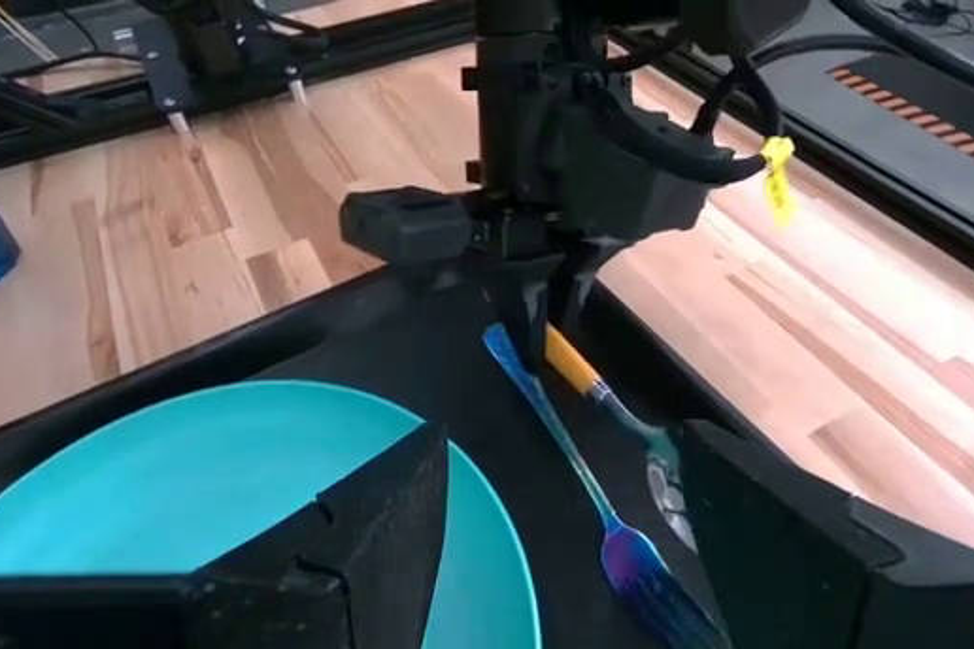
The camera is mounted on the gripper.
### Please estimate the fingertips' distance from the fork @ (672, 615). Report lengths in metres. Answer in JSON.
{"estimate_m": 0.191}

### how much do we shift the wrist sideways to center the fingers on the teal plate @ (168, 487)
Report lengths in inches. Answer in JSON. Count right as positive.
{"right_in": -7.1}

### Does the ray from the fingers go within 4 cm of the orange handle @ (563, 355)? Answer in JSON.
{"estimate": false}

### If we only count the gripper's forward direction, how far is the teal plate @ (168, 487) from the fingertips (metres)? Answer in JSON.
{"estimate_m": 0.158}

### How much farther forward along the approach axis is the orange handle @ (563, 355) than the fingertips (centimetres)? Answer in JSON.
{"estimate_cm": 20.6}

